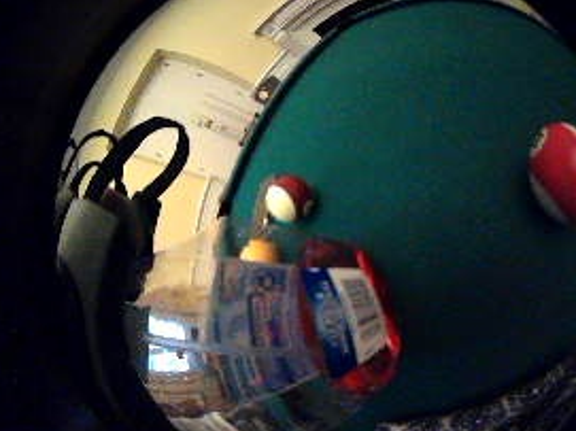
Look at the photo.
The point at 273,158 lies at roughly 39 centimetres from the camera.
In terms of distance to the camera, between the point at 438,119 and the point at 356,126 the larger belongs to the point at 356,126.
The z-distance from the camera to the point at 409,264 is 11 centimetres.
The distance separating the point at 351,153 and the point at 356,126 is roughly 4 centimetres.
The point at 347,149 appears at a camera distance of 19 centimetres.
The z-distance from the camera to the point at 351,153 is 18 centimetres.
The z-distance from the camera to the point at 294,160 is 30 centimetres.
